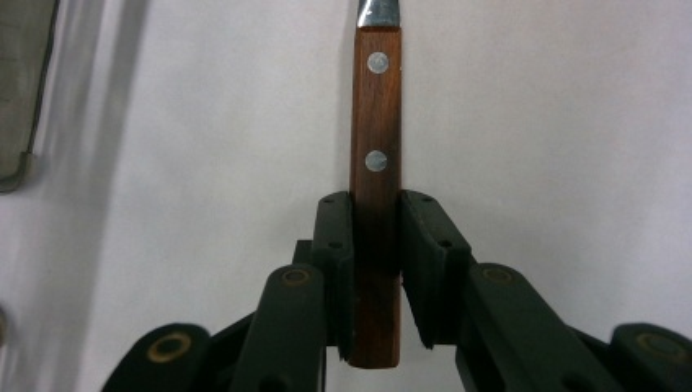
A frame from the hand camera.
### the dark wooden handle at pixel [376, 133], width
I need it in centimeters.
1.1cm

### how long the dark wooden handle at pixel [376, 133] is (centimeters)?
8.6cm

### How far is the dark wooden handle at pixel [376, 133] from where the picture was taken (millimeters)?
90mm

